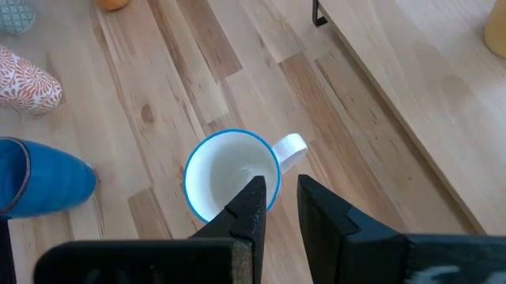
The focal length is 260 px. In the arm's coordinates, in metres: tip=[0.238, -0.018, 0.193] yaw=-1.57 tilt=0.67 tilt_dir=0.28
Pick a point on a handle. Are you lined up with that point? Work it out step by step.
Handle: pixel (290, 147)
Where the gripper would land if lowered straight down: (302, 205)
Gap right in the image ≈ -0.005 m
Gap up in the image ≈ 0.046 m
Image right, in the arm's axes = (cos(yaw), sin(yaw)) = (cos(-1.57), sin(-1.57)) = (0.001, -1.000)
Image up, in the arm's axes = (-sin(yaw), cos(yaw)) = (1.000, 0.001)
Move = gap right * image right + gap up * image up = -0.005 * (0.001, -1.000) + 0.046 * (1.000, 0.001) = (0.046, 0.005) m
Target = tip + move = (0.238, -0.018) + (0.046, 0.005) = (0.284, -0.013) m
Distance to move = sqrt(0.046^2 + 0.005^2) = 0.046 m
Lined up (within 0.02 m)? 0.046 >= 0.02, so no
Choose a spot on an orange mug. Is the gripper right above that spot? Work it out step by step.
Orange mug: pixel (30, 89)
Where the gripper would land if lowered straight down: (302, 205)
Gap right in the image ≈ -0.366 m
Gap up in the image ≈ 0.154 m
Image right, in the arm's axes = (cos(yaw), sin(yaw)) = (cos(-1.57), sin(-1.57)) = (0.001, -1.000)
Image up, in the arm's axes = (-sin(yaw), cos(yaw)) = (1.000, 0.001)
Move = gap right * image right + gap up * image up = -0.366 * (0.001, -1.000) + 0.154 * (1.000, 0.001) = (0.154, 0.366) m
Target = tip + move = (0.238, -0.018) + (0.154, 0.366) = (0.392, 0.348) m
Distance to move = sqrt(0.154^2 + 0.366^2) = 0.397 m
Lined up (within 0.02 m)? 0.397 >= 0.02, so no
